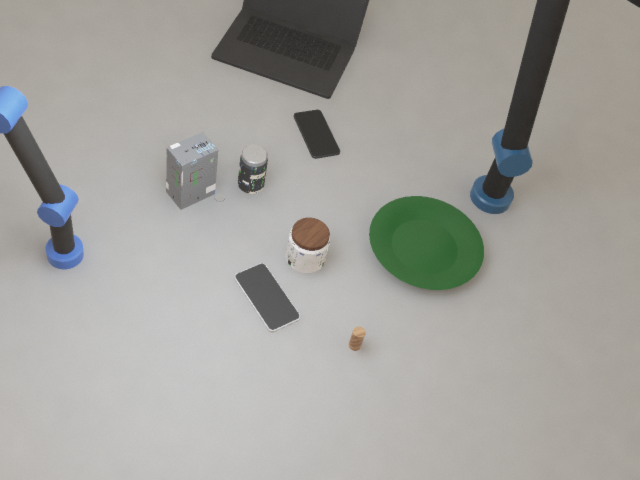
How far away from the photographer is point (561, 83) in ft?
7.779

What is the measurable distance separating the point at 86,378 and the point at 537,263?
40.42 inches

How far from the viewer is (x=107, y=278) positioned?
1.769 metres

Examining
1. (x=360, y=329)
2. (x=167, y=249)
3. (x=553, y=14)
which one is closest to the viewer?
(x=553, y=14)

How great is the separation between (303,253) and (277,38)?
30.02 inches

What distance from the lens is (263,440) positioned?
1604mm

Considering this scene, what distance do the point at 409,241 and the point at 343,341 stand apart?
0.316m

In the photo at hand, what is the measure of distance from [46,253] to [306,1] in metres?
1.008

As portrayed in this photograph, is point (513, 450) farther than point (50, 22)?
No

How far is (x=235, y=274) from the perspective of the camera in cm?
181.4

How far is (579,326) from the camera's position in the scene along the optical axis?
1873 mm

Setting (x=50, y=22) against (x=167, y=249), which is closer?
(x=167, y=249)

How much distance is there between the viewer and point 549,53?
1.671 meters

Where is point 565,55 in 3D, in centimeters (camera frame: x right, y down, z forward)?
(70.5, -53.0, 245.0)

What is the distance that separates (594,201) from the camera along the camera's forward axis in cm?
211.2

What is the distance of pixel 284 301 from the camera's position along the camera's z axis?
1789 mm

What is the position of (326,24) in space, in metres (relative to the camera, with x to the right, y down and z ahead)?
(0.018, -0.583, 2.308)

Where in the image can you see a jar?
(252, 169)
